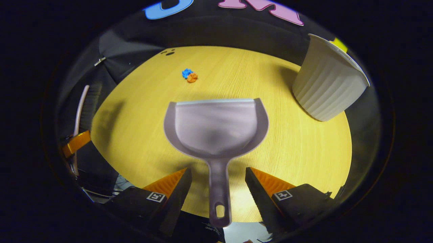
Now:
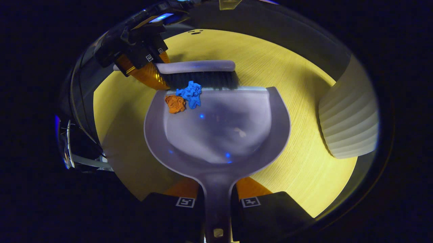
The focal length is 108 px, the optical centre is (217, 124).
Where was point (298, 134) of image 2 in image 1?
[289, 115]
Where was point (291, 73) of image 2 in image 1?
[264, 72]
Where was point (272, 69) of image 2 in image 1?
[251, 74]
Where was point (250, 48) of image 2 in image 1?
[226, 60]
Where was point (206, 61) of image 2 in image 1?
moved
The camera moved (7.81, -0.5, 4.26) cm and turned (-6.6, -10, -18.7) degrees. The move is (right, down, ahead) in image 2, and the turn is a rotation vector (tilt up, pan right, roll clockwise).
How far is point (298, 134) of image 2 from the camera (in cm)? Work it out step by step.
In image 1: (289, 115)
Lens distortion: too large to triangulate
Depth by eye: about 15.6 cm
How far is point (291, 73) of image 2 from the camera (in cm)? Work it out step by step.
In image 1: (264, 72)
Lens distortion: too large to triangulate
Depth by eye: about 21.5 cm
